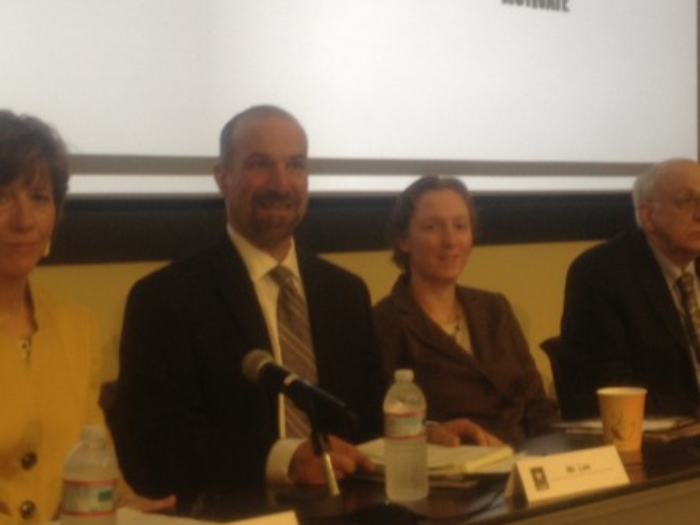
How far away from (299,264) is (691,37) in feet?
8.38

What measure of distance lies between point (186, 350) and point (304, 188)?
0.37 m

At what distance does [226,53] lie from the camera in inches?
135

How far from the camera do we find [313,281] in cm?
263

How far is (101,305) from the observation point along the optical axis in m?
3.34

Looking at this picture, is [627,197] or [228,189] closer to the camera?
[228,189]

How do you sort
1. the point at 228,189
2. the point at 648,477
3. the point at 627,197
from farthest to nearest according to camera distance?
the point at 627,197
the point at 228,189
the point at 648,477

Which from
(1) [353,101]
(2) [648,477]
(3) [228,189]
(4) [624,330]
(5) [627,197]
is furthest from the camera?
(5) [627,197]

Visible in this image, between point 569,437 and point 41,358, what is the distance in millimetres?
929

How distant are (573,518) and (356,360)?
76cm

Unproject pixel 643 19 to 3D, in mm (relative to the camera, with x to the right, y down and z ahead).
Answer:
(961, -797, 4480)

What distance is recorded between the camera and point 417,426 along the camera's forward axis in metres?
1.90

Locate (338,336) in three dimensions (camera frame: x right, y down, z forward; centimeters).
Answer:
(-2, 14, 263)

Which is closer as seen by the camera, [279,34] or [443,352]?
[443,352]

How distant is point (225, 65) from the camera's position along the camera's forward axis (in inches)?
135

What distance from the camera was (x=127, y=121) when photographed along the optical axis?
327cm

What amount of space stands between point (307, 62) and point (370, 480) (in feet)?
5.73

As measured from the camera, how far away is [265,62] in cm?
350

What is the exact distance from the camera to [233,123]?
2.63m

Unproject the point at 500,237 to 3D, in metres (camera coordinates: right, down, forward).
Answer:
(0.45, -0.07, 4.12)

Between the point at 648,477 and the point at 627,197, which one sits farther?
the point at 627,197

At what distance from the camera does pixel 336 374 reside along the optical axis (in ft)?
8.56

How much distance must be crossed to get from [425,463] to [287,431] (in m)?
0.63
